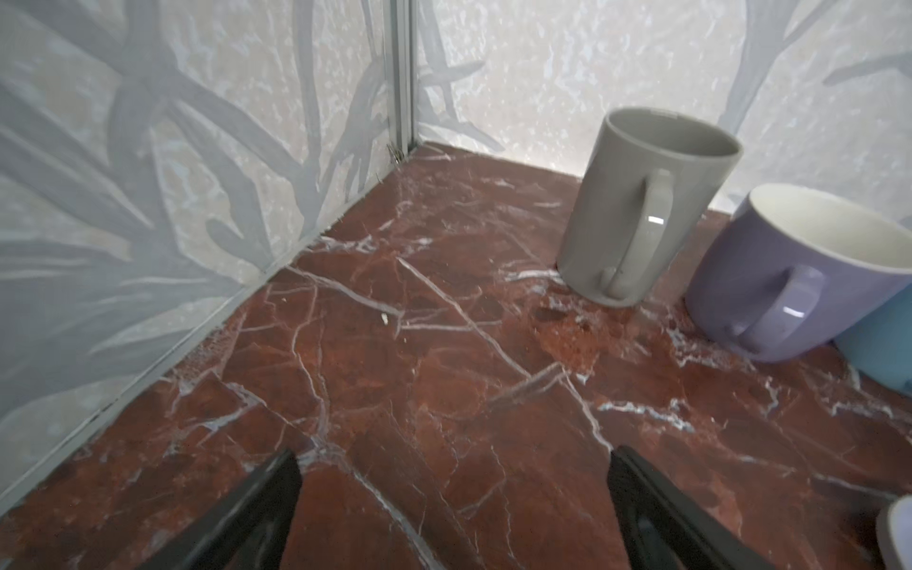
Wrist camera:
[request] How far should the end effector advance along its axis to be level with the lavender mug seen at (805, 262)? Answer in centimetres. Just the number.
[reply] 9.7
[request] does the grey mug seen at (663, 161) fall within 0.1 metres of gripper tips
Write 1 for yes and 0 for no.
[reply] 0
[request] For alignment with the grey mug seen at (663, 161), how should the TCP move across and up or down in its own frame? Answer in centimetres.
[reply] right: 11.7 / up: 6.5
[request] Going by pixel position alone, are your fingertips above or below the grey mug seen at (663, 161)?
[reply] below
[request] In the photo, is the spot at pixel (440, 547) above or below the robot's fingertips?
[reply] below
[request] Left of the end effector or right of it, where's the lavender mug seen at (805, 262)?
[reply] right
